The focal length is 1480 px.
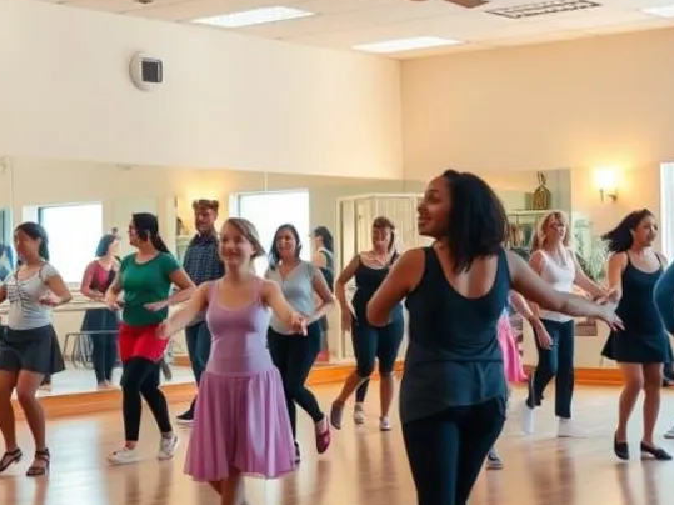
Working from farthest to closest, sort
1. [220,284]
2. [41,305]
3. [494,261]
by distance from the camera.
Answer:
[41,305] > [220,284] > [494,261]

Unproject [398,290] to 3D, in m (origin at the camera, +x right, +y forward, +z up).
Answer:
(0.18, 4.35, -0.11)

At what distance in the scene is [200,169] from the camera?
1395cm

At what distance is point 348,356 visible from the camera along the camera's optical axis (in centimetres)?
1587

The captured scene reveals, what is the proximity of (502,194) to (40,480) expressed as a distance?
850cm

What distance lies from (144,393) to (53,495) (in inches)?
58.5

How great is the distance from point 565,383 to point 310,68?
6308mm

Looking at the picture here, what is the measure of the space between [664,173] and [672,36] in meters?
1.34

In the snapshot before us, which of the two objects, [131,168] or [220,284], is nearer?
[220,284]

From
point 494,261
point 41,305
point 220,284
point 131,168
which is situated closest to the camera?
point 494,261

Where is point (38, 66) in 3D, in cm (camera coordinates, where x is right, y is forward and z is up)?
(-250, 1232, 155)

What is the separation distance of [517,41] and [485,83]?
0.71 meters

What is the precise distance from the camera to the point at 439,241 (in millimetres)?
4354

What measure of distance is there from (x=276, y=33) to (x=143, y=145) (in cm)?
199

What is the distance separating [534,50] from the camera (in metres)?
15.7

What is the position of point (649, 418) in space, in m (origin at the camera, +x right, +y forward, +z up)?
(1.84, 8.75, -0.98)

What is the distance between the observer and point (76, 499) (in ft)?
24.6

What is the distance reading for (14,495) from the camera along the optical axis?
7652 mm

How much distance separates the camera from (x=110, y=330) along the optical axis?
13196 mm

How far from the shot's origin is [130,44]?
13.2 meters

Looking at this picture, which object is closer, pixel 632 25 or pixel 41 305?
pixel 41 305

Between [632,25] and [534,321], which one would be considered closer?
[534,321]

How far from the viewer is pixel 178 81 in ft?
45.1
